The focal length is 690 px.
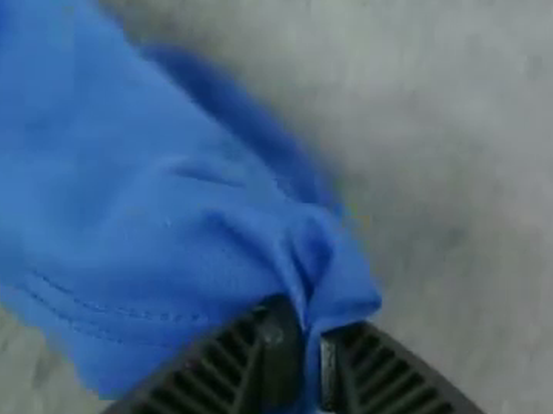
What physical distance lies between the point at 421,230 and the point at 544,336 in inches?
3.82

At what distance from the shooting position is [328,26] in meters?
0.414

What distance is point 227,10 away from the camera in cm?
40.0

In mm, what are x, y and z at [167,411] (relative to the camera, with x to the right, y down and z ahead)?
(-15, 28, 99)

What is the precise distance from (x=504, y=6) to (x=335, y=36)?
0.128 meters

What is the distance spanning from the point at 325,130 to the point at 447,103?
0.084m

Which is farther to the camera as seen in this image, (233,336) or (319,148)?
(319,148)

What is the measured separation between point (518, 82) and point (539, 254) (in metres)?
0.115

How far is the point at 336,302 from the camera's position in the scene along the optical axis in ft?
0.410

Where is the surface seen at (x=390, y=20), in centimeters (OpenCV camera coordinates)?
(7.1, -11.6, 42.6)

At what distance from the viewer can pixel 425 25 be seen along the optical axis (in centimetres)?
43.2

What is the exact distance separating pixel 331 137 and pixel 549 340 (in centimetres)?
17.4

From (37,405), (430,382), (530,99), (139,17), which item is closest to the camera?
(430,382)

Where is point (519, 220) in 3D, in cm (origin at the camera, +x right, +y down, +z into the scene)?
(14.8, 0.9, 40.9)

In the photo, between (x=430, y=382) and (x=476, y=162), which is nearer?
(x=430, y=382)

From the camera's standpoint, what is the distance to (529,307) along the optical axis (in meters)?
0.396

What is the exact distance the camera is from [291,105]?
393mm

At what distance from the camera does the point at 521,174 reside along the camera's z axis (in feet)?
1.374

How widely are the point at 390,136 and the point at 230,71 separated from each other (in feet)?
0.324

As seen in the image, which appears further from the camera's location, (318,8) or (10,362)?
(318,8)

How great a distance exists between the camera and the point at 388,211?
0.390m

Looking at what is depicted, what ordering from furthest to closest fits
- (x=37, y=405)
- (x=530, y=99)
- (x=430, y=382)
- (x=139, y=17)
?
(x=530, y=99)
(x=139, y=17)
(x=37, y=405)
(x=430, y=382)

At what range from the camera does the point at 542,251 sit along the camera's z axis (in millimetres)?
408
